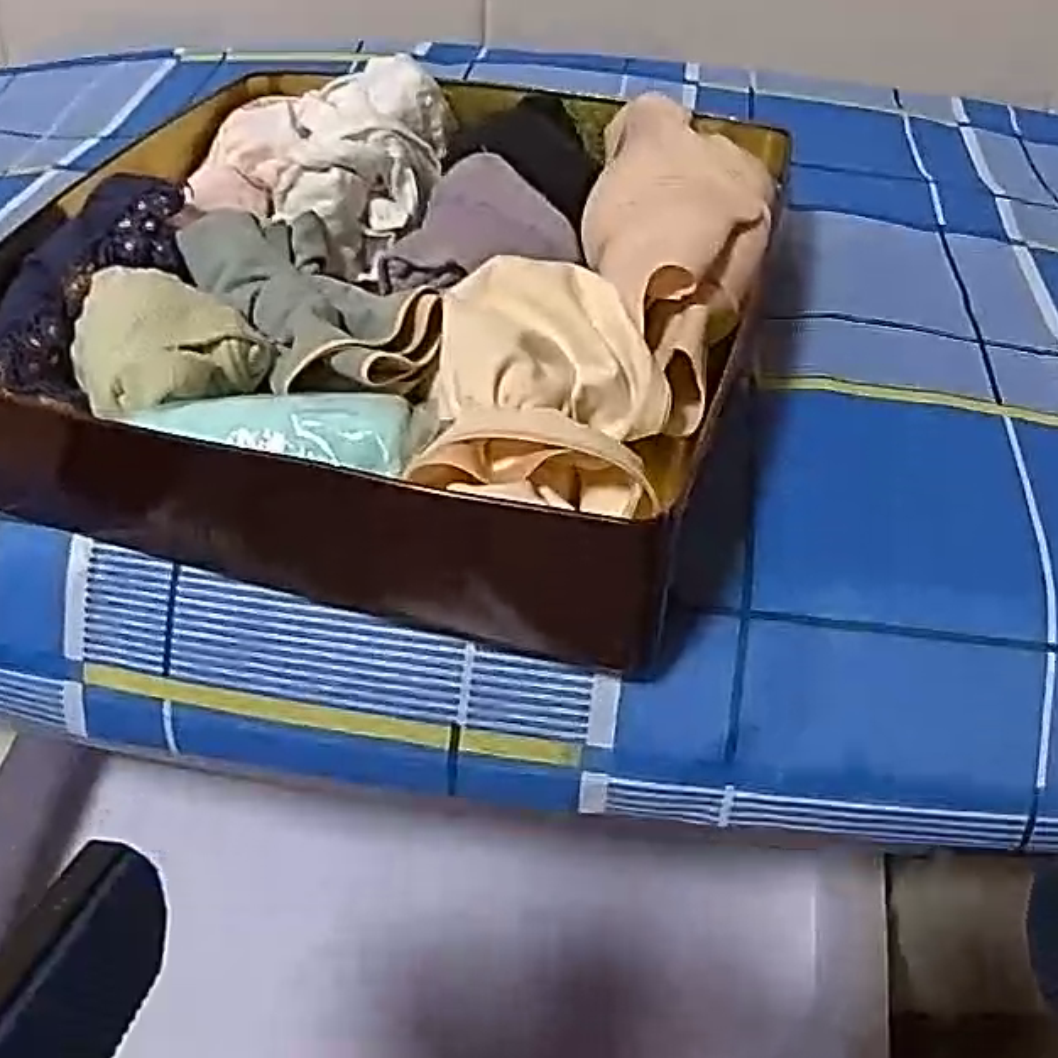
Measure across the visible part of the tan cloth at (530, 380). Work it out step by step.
Actual span ≈ 7.0 cm
Edges: (440, 366), (667, 402)
Apparent span = sqrt((667 - 440)^2 + (402 - 366)^2) = 230 px
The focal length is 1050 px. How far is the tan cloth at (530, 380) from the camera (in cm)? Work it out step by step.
Distance from the camera = focal length * actual span / apparent span = 1050 * 7.0 / 230 = 32.0 cm
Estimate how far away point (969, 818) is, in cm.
29.2
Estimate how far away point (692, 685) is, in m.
0.29
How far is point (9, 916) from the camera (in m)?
0.47
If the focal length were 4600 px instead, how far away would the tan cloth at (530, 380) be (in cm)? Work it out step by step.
Distance from the camera = focal length * actual span / apparent span = 4600 * 7.0 / 230 = 140.0 cm
